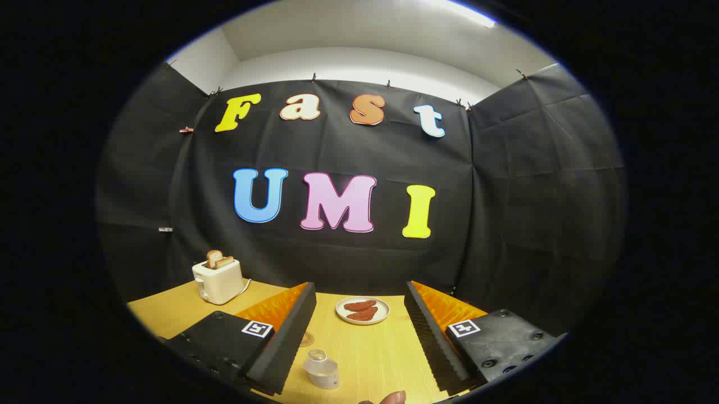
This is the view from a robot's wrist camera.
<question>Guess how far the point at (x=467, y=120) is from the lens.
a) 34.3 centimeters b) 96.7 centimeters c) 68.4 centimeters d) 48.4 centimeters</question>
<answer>b</answer>
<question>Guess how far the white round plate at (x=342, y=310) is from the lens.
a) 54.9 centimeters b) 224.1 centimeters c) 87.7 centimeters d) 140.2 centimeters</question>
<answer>a</answer>
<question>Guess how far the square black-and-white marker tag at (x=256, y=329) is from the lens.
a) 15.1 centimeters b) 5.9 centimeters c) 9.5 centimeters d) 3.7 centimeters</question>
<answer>b</answer>
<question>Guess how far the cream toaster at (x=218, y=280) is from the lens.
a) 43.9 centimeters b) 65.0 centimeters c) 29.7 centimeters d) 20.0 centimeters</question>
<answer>a</answer>
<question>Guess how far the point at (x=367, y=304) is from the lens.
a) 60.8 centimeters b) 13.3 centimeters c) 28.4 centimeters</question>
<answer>a</answer>
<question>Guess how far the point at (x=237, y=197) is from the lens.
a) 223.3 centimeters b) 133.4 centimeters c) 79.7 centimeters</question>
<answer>c</answer>
